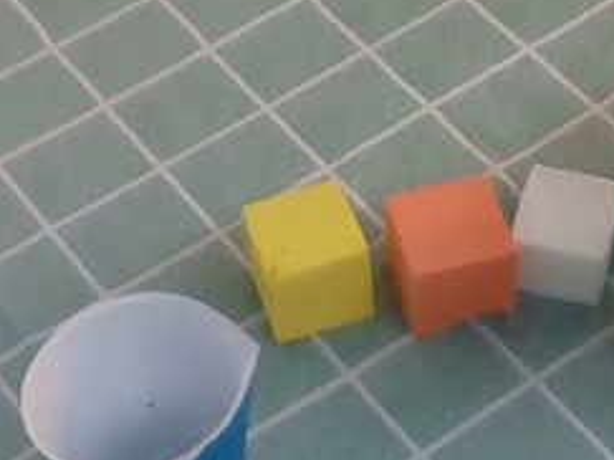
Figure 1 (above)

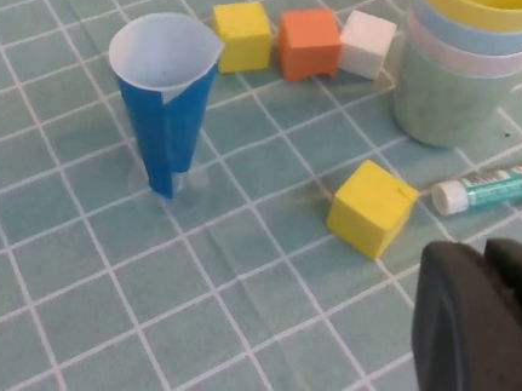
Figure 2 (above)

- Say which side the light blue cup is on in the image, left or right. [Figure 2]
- right
